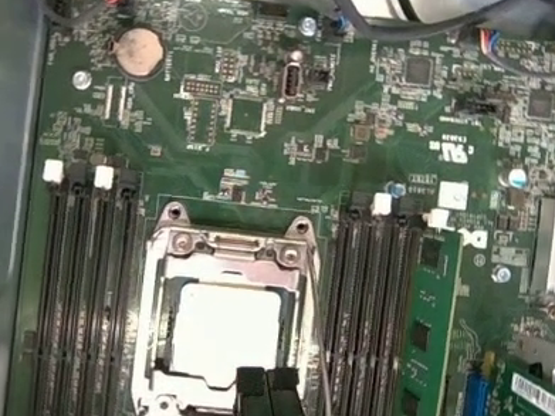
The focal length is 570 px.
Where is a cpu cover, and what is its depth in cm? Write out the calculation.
Pixel: (156, 318)
Edges: (141, 313), (311, 331)
Size in pixels = √((311 − 141)² + (331 − 313)²) = 171 px
Physical size ≈ 7.4 cm
Depth = focal length × physical size / size in pixels = 570 × 7.4 / 171 = 24.7 cm
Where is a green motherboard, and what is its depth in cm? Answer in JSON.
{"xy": [239, 112], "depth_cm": 24.6}
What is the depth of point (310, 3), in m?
0.26
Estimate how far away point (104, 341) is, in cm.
24.2
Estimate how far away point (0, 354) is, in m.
0.24
